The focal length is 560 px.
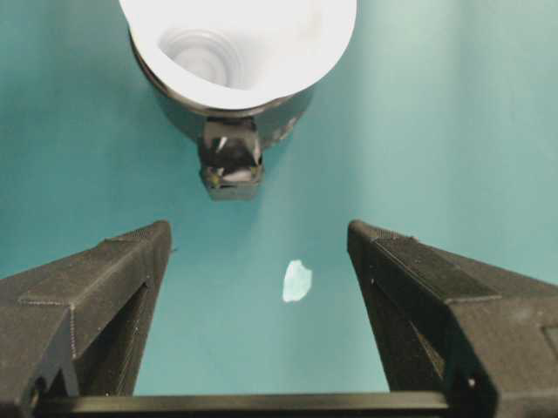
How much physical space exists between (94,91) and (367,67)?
4.90 inches

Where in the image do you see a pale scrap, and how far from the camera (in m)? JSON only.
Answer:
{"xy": [296, 281], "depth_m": 0.239}

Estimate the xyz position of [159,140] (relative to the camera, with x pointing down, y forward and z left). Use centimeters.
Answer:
(-2.9, 24.7, 4.8)

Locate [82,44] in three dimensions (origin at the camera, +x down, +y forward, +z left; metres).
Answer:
(-0.074, 0.253, 0.085)

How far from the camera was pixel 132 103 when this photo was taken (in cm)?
24.9

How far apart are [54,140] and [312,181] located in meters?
0.116

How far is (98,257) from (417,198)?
161 millimetres

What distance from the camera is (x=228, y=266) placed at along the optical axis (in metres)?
0.239

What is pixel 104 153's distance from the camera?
0.805 feet

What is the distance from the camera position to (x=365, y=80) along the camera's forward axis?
25.3 cm

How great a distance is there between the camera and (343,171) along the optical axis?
0.809ft

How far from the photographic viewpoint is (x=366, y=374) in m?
0.233

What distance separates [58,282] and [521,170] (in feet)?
0.695

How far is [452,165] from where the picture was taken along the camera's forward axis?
248mm

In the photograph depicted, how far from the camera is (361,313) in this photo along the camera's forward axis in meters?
0.237

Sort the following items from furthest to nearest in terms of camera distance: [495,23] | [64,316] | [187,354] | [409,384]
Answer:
1. [495,23]
2. [187,354]
3. [409,384]
4. [64,316]

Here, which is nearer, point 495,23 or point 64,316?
point 64,316

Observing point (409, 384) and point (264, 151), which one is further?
point (264, 151)
